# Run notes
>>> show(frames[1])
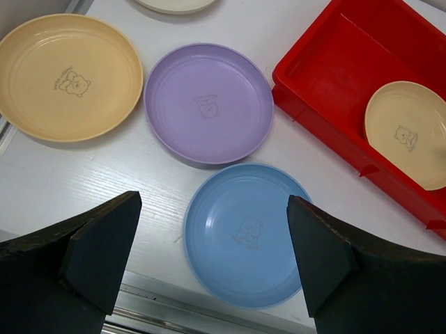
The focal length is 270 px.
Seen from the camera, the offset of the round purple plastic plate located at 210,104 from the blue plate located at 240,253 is 1.8 inches to the left, 8.8 inches up and 1.7 inches forward.
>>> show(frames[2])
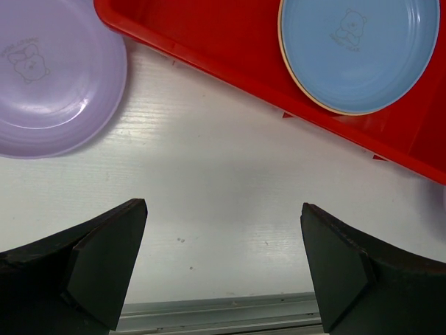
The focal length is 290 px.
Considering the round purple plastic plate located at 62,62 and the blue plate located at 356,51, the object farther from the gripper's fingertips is the blue plate.
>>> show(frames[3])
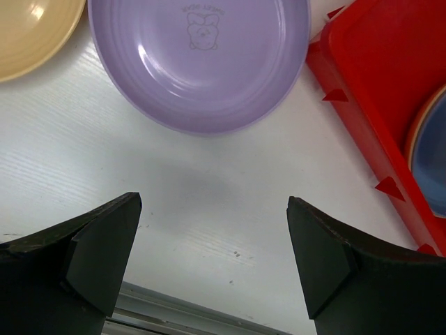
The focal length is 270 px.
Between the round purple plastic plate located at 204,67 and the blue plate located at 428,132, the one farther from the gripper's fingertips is the blue plate.
